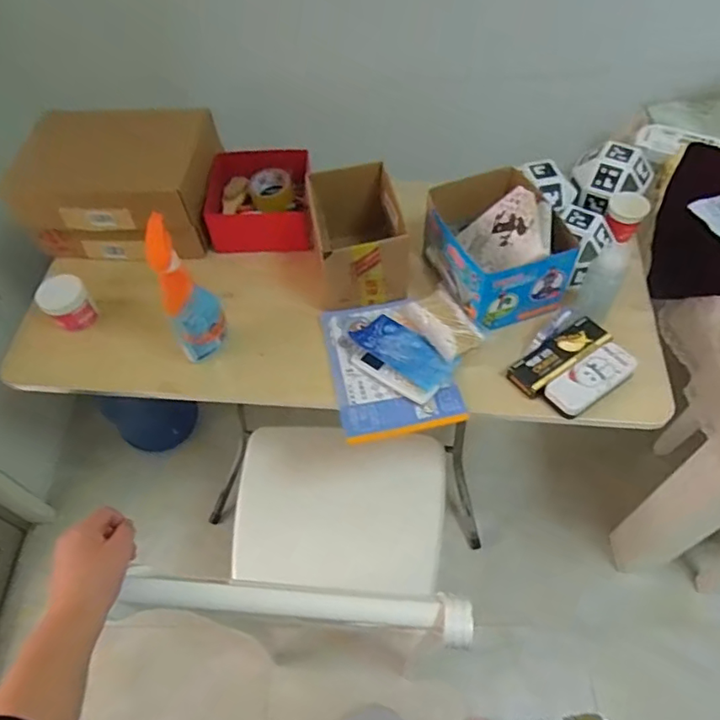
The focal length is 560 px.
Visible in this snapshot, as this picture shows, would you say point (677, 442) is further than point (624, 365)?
Yes

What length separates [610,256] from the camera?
3.145ft

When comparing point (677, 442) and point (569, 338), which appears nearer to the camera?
point (569, 338)

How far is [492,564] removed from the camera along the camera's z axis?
4.855ft

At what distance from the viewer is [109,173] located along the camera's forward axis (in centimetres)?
137.0

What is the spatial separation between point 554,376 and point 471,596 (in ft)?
2.65

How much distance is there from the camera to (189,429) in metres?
1.76

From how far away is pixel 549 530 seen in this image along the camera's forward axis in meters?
1.48

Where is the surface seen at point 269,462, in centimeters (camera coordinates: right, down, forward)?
(-21.9, 25.0, 131.5)

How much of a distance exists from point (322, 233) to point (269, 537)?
0.79 metres

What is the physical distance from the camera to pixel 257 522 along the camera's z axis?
136.9 centimetres

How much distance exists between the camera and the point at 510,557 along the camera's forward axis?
1.48 metres

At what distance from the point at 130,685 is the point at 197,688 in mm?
166

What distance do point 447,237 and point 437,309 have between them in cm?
12.6

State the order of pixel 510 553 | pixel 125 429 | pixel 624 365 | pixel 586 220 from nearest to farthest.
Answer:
1. pixel 624 365
2. pixel 586 220
3. pixel 510 553
4. pixel 125 429

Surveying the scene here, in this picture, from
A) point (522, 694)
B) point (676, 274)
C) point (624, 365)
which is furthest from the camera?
point (522, 694)

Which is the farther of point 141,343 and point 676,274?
point 141,343

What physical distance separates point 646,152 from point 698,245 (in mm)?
225

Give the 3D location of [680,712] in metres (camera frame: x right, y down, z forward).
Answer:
(0.763, 0.842, 1.259)

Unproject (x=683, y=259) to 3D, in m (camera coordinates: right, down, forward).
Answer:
(0.672, -0.203, 1.193)

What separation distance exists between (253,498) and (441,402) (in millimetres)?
644

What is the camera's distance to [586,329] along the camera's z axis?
38.82 inches

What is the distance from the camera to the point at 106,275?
1244mm
